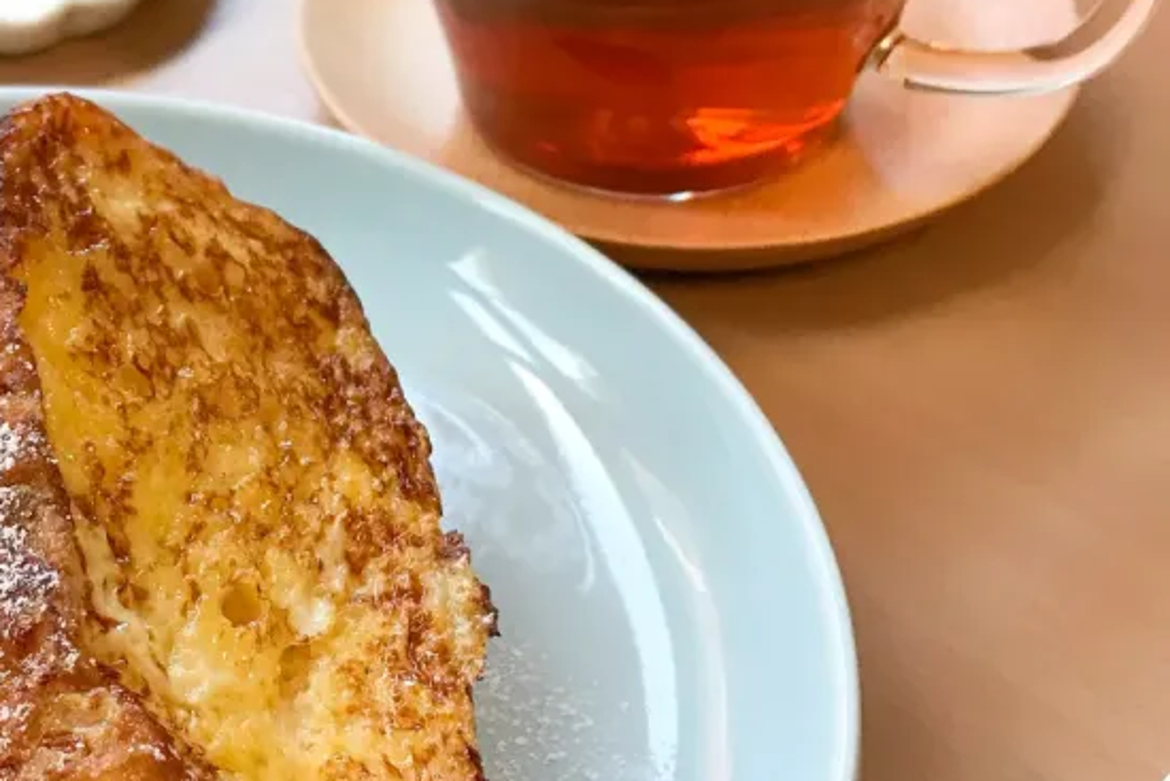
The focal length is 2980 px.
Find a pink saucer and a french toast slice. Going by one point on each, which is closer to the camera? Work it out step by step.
Pink saucer: pixel (734, 228), depth ~ 44.1 cm
French toast slice: pixel (175, 607), depth ~ 37.3 cm
Comparison: 37.3 < 44.1
Closer to the camera: french toast slice
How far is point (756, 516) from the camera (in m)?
0.384
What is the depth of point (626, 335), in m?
0.411
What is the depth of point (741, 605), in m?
0.379
